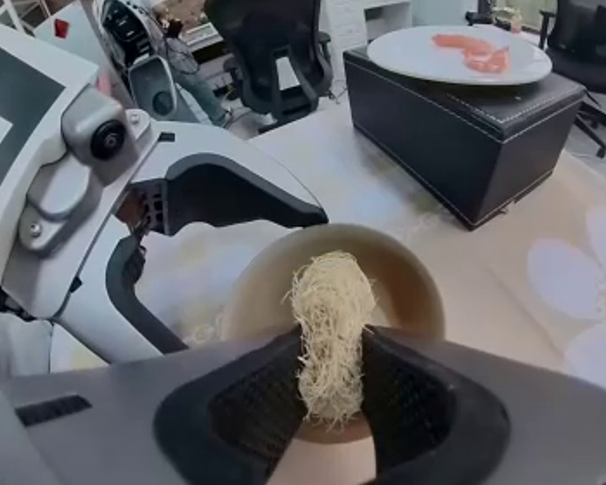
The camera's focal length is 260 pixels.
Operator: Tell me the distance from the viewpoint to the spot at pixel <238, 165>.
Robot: 15.0 cm
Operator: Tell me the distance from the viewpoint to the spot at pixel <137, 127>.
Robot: 11.9 cm
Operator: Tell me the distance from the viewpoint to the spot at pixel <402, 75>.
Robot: 17.4 cm
